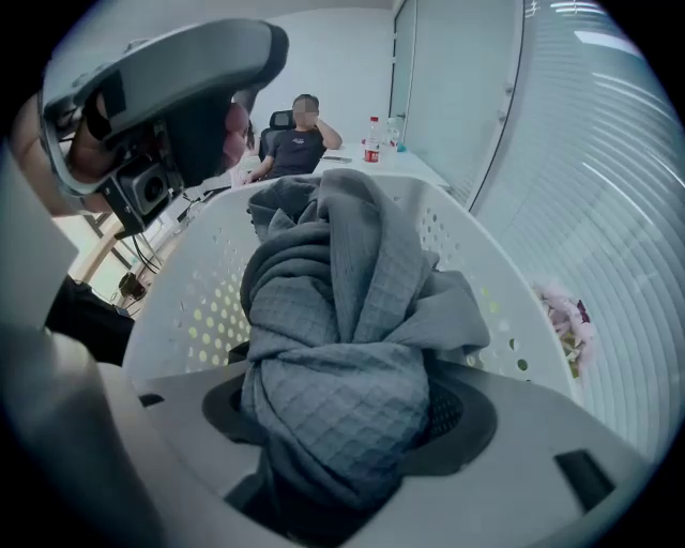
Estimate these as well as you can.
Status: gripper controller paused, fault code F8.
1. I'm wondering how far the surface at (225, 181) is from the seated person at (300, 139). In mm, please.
2452
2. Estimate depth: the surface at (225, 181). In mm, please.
2399
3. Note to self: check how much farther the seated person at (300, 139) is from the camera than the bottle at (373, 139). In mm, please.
416
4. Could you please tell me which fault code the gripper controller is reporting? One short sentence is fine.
The gripper controller is reporting fault code F8.
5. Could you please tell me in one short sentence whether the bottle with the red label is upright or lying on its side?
The bottle with the red label is standing upright.
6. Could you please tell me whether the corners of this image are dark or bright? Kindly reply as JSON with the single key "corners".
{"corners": "dark"}
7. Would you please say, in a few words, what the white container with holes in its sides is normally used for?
Holding or carrying laundry
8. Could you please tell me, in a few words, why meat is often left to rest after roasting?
So it keeps its juices
